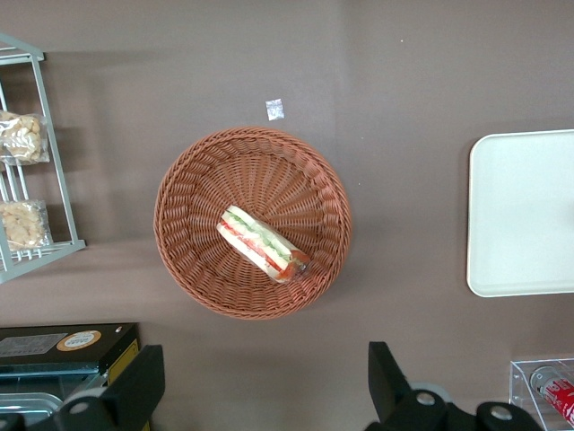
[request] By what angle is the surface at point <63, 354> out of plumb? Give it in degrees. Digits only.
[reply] 2
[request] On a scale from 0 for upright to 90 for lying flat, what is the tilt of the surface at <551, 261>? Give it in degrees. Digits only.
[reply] 89
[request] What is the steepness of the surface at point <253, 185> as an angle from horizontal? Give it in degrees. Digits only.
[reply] 4
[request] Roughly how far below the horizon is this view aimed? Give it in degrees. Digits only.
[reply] 81
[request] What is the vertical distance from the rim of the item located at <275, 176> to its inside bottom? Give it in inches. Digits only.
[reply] 1.8
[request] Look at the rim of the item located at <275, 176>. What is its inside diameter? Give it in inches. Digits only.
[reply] 10.8
